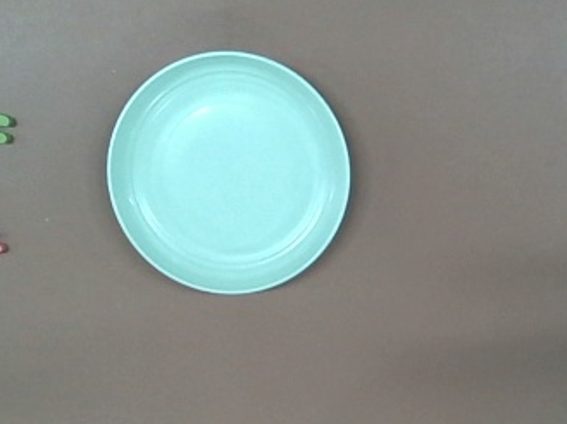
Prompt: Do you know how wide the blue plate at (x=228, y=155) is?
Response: Close to 197 millimeters.

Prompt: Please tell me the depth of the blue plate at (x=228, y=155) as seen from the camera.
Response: Its depth is about 563 millimeters.

